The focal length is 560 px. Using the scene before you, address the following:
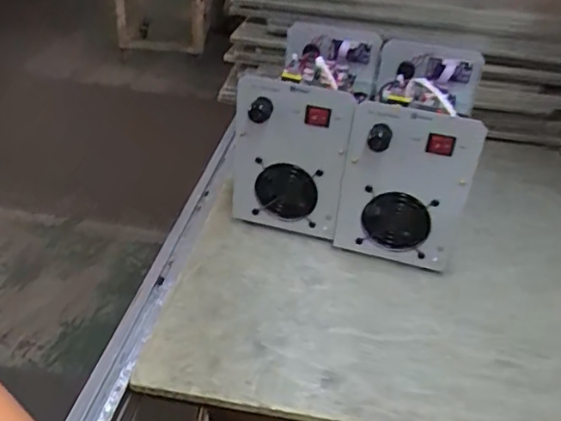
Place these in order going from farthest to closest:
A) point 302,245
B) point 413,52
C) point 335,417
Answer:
1. point 413,52
2. point 302,245
3. point 335,417

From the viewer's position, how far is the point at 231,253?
759 mm

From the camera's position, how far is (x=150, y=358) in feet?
1.945

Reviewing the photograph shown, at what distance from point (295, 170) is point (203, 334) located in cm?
24.1

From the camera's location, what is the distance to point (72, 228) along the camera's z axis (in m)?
2.018

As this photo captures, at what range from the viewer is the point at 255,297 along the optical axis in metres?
0.689

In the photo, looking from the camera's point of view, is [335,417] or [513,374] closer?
[335,417]

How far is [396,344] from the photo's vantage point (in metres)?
0.636

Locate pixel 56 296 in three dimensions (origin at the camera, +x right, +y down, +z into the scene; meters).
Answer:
(-0.694, 0.267, 1.742)

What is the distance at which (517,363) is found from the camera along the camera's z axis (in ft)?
2.098

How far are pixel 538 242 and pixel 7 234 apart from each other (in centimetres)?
182.7

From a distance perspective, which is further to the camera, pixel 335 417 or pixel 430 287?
pixel 430 287

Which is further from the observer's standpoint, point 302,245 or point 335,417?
point 302,245

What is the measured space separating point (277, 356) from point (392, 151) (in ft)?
0.876

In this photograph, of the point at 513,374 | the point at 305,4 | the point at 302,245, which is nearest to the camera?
the point at 513,374

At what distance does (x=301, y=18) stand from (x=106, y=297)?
1.064 meters

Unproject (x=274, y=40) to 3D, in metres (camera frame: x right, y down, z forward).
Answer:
(-0.011, -0.310, 1.030)

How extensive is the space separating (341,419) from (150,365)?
0.203 meters

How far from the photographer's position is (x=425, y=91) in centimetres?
76.2

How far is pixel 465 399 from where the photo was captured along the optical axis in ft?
1.918

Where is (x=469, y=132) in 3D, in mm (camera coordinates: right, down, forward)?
(213, -87, 633)

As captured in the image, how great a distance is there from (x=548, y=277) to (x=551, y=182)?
0.275 metres

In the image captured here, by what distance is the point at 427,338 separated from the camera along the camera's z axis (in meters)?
0.642
